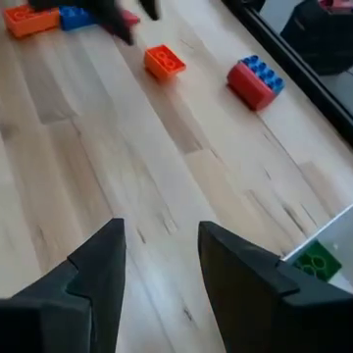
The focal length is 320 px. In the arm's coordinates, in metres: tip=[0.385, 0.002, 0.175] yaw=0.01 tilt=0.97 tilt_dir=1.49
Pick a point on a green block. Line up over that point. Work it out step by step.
Green block: at (318, 260)
Going straight down, the gripper lands at: (117, 327)
Offset right in the image ≈ 0.178 m
Offset up in the image ≈ 0.055 m
Image right, in the arm's axes = (cos(yaw), sin(yaw)) = (cos(0.01), sin(0.01)) = (1.000, 0.010)
Image up, in the arm's axes = (-sin(yaw), cos(yaw)) = (-0.010, 1.000)
Move = offset right · image right + offset up · image up = 0.178 · (1.000, 0.010) + 0.055 · (-0.010, 1.000) = (0.177, 0.057) m
Target = tip + move = (0.385, 0.002) + (0.177, 0.057) = (0.562, 0.059) m
Length of the move = √(0.177² + 0.057²) = 0.186 m
Lined up before the move (within 0.02 m)? 0.186 ≥ 0.02, so no
